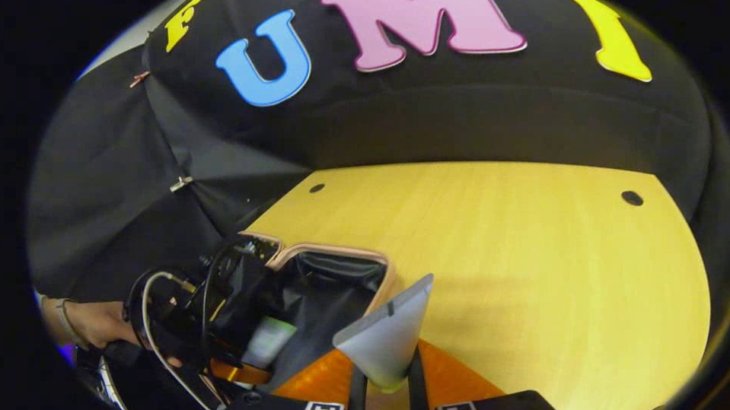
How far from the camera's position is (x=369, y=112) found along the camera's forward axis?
0.56 m

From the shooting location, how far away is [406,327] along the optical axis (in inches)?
3.43

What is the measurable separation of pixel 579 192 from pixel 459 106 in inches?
13.00

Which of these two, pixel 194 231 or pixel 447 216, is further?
pixel 194 231

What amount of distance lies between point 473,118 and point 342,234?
415 millimetres

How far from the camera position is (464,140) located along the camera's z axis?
531 millimetres

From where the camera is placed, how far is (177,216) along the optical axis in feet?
2.54

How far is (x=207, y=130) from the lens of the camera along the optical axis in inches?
27.77

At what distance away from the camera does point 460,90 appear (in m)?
0.43

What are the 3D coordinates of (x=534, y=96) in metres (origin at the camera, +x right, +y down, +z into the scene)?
(0.328, -0.266, 0.354)

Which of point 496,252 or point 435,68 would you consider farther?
point 435,68

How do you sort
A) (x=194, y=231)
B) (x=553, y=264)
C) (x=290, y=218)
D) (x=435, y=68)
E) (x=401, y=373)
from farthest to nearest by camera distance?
(x=194, y=231) → (x=290, y=218) → (x=435, y=68) → (x=553, y=264) → (x=401, y=373)

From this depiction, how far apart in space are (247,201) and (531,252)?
914 millimetres

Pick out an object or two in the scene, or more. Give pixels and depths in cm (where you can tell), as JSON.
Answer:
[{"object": "grey tube", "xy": [385, 332], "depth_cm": 8.3}, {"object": "wooden table", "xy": [541, 259], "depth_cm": 28.5}, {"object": "suitcase", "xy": [332, 278], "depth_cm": 40.2}, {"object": "white tube", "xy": [267, 338]}]

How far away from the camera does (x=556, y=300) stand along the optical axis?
0.22 meters

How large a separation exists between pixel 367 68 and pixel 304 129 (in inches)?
11.32

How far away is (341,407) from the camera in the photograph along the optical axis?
5.8 cm

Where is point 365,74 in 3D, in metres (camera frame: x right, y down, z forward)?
(-0.004, -0.334, 0.474)
